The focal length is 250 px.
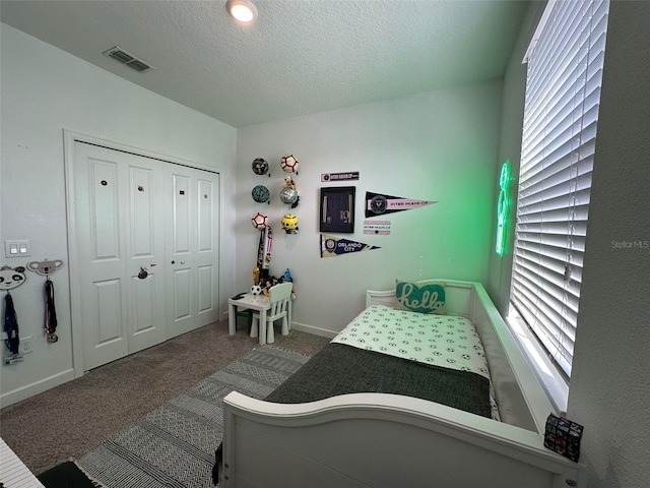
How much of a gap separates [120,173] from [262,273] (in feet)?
5.73

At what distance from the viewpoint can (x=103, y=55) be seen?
6.42 ft

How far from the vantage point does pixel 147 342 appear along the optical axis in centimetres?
259

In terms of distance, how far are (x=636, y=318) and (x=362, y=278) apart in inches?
92.5

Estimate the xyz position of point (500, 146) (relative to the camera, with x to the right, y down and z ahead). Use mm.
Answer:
(1461, -809, 2104)

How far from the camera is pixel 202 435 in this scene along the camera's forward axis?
1.56 meters

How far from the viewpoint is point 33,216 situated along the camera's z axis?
1.83 meters

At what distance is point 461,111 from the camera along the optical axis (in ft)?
7.53

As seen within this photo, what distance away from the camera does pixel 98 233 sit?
7.21 ft

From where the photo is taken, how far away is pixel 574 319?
725mm

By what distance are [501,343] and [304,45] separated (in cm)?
219

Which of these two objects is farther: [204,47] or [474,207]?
[474,207]

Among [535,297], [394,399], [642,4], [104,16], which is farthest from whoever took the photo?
[104,16]

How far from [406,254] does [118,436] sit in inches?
101

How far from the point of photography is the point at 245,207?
11.1 ft

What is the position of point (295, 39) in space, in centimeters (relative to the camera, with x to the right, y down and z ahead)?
(-21, -141, 174)

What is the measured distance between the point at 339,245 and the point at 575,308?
86.7 inches

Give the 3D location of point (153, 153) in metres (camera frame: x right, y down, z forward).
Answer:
(-1.70, -0.90, 2.51)

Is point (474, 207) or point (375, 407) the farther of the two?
point (474, 207)

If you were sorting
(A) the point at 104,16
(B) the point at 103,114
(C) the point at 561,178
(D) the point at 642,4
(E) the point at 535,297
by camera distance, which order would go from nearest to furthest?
(D) the point at 642,4 → (C) the point at 561,178 → (E) the point at 535,297 → (A) the point at 104,16 → (B) the point at 103,114

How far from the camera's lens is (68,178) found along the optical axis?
198 centimetres

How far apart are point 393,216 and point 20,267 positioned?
9.89 ft

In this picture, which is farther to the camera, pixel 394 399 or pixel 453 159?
pixel 453 159
